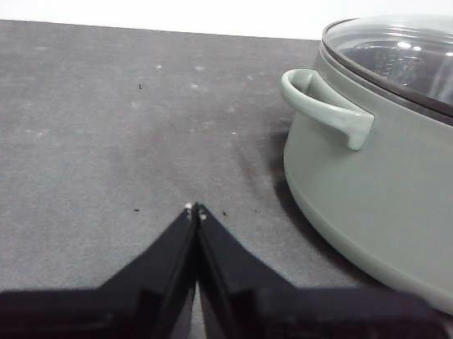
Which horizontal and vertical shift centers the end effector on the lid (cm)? In the plane at right angles to the fingers, the tool must move to align with the lid by 17.9 cm to the right and 3.0 cm up.
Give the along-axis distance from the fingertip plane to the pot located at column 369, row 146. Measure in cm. Looking down the gripper's axis, the fingertips are behind the pot by 9.1 cm.
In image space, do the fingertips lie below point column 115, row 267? No.
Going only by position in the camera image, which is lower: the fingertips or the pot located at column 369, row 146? In the camera image, the fingertips appear lower than the pot located at column 369, row 146.
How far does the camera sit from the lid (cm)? The estimated depth of the lid from the camera is 32.5 cm.
